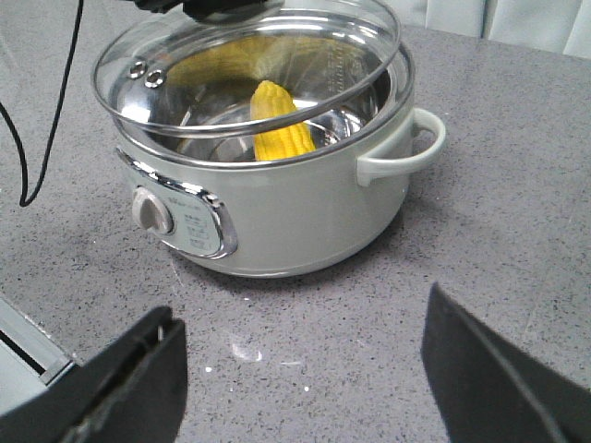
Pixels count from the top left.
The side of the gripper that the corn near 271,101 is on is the left.
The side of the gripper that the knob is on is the left.
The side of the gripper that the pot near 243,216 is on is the left.
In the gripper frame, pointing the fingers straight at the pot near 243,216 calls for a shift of 4 cm left and 4 cm down.
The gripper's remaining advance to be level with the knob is 21 cm.
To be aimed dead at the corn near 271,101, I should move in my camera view up.
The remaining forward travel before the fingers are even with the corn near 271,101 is 32 cm.
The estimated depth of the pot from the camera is 31 cm.
